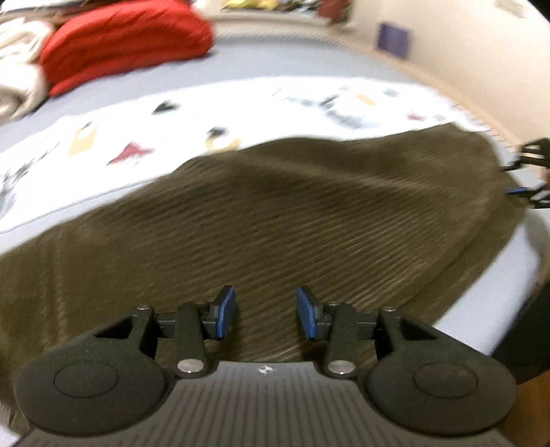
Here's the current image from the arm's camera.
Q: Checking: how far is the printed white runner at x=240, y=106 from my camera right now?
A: about 44.6 cm
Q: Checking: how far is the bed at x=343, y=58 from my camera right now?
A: about 88.6 cm
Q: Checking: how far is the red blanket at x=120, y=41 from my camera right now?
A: about 51.5 cm
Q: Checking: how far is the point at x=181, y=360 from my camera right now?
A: about 6.2 cm
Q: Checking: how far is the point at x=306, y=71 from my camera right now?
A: about 66.5 cm
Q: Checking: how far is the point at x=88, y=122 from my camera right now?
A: about 39.7 cm
